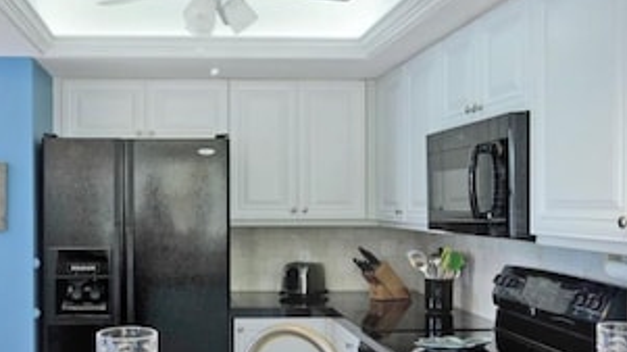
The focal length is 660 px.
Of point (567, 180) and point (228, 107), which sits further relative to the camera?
point (228, 107)

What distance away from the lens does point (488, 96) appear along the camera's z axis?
2667mm

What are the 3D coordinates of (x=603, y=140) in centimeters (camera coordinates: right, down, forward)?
(78, -9, 197)

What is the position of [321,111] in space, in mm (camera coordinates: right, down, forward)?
(30, -363, 3915)

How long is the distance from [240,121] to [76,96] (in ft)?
3.08

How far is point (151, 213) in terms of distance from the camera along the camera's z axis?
3236mm

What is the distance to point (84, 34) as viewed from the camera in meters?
3.24

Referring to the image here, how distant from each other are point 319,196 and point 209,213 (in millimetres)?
785

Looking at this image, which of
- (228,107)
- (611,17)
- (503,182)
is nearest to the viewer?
(611,17)

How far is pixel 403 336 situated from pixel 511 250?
2.17ft

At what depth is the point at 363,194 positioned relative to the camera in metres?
3.91

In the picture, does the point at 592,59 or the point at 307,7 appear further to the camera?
the point at 307,7

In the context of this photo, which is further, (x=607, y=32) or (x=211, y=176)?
(x=211, y=176)

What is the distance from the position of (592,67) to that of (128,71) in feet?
7.62

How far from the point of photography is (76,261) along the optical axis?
3.13 metres

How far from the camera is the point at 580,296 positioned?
7.82ft

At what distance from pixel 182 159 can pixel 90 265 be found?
710mm

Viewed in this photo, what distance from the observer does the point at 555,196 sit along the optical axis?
2183 mm

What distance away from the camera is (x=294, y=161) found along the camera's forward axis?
385 centimetres

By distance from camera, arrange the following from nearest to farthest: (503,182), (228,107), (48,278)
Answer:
(503,182) → (48,278) → (228,107)

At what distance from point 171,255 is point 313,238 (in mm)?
1146

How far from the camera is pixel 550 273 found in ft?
8.61

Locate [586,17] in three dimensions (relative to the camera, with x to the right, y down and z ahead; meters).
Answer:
(0.76, -0.44, 2.10)
